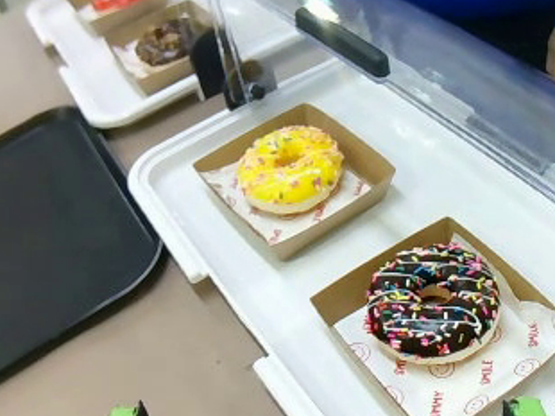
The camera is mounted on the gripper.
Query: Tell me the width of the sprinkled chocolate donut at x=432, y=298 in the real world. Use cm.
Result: Maybe 8.9 centimetres.
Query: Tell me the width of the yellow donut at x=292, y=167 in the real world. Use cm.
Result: Maybe 9.0 centimetres.
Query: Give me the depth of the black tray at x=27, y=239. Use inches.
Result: About 22.9 inches from the camera.
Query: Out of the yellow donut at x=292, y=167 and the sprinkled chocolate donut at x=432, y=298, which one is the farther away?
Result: That's the yellow donut.
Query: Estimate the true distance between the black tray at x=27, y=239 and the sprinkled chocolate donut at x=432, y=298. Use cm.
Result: That's roughly 40.8 centimetres.
